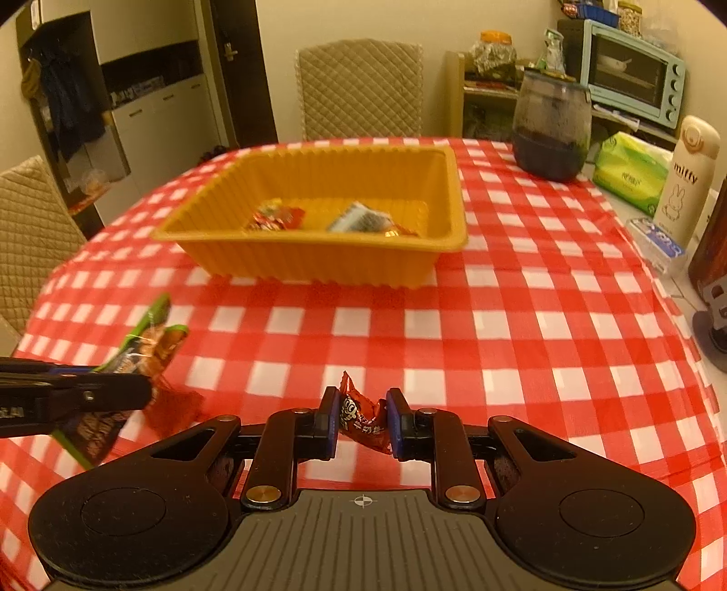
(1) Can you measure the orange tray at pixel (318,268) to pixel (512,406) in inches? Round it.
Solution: 7
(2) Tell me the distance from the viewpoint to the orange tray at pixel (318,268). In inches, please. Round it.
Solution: 11
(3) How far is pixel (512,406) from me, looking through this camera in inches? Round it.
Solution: 8
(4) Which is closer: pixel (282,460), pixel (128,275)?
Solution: pixel (282,460)
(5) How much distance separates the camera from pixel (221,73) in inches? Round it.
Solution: 93
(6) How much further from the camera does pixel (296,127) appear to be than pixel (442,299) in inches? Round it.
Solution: 40
